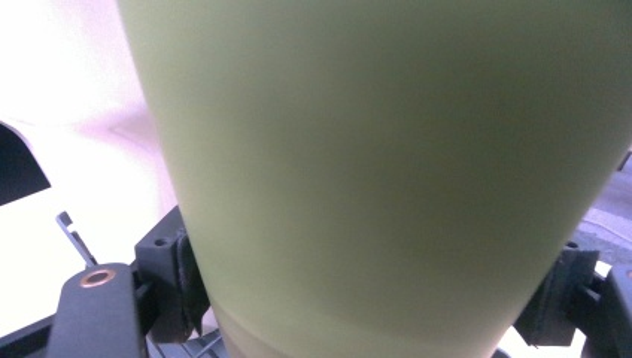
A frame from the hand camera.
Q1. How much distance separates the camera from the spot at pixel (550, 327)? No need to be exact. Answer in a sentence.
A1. From where the picture was taken, the spot at pixel (550, 327) is about 7 centimetres away.

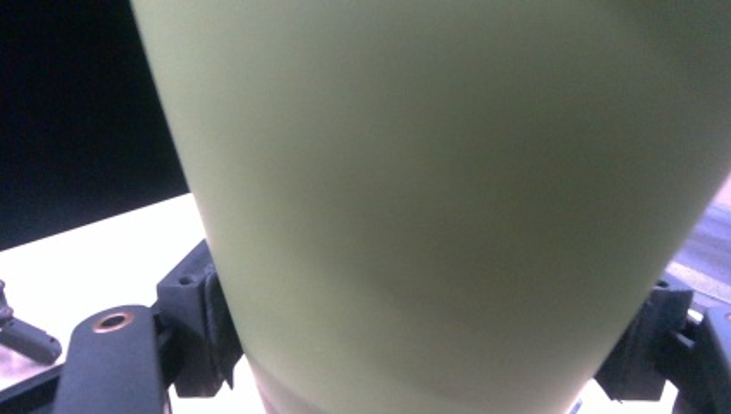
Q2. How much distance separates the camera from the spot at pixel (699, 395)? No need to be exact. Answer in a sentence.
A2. From where the picture was taken, the spot at pixel (699, 395) is about 6 centimetres away.

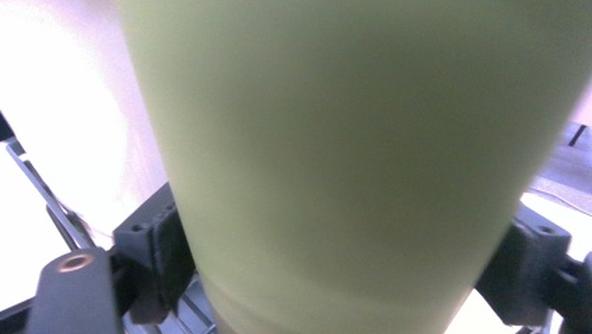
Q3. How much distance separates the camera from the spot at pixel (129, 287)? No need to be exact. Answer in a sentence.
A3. From where the picture was taken, the spot at pixel (129, 287) is about 6 centimetres away.

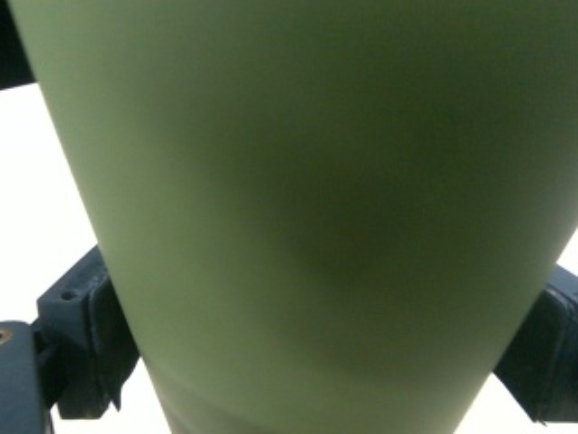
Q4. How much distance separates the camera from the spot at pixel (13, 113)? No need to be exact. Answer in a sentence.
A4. From where the picture was taken, the spot at pixel (13, 113) is about 35 centimetres away.

